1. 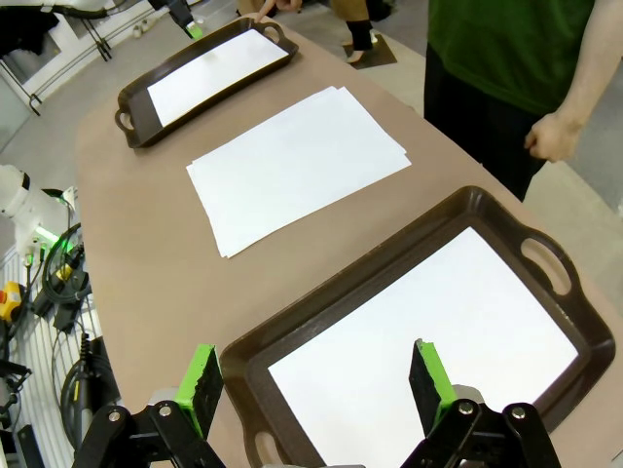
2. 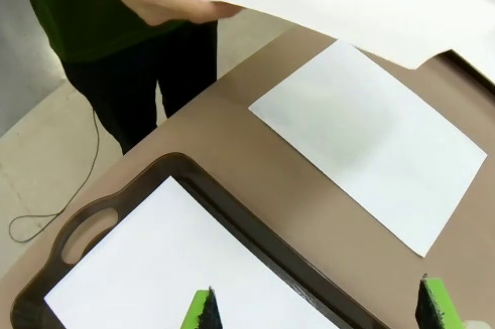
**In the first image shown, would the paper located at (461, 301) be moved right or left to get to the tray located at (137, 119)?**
left

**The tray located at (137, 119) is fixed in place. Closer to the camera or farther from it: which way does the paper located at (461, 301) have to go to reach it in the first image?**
farther

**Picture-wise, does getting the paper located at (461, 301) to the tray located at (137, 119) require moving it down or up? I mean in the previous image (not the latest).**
up

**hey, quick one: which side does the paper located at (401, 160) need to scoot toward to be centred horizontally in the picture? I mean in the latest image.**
left

